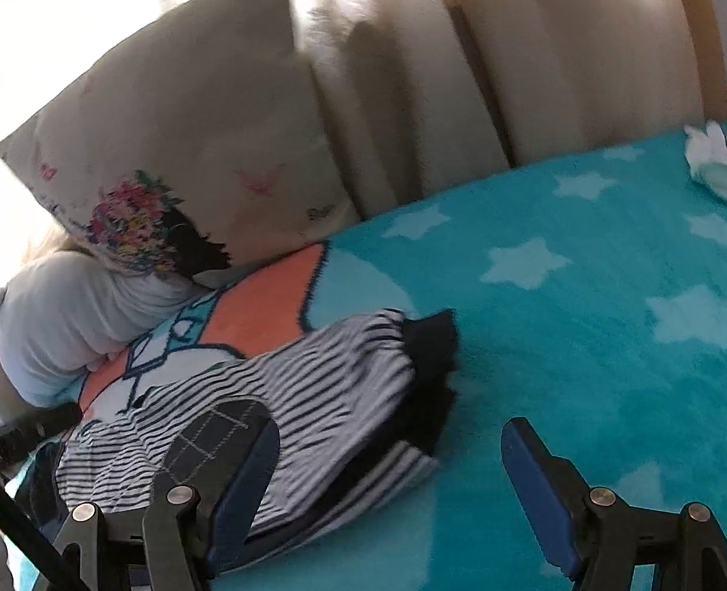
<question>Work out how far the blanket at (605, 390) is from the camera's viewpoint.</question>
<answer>~128 millimeters</answer>
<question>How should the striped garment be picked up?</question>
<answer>Pinch a raised fold of the fabric gently and lift it slowly, without catching the cover underneath.</answer>
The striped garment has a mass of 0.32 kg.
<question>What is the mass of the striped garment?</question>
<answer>0.32 kg</answer>
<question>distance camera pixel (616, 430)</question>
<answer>~112 millimeters</answer>
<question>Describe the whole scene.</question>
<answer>A black-and-white striped garment lies folded on a teal cover printed with pale stars. Behind it are a pillow with a floral design and some light beige curtains. Dark gripper fingers reach in from the bottom of the view.</answer>
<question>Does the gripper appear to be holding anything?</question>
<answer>No, it looks open and empty.</answer>
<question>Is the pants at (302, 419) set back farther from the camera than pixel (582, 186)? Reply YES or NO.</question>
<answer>NO</answer>
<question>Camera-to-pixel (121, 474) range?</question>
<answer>~211 millimeters</answer>
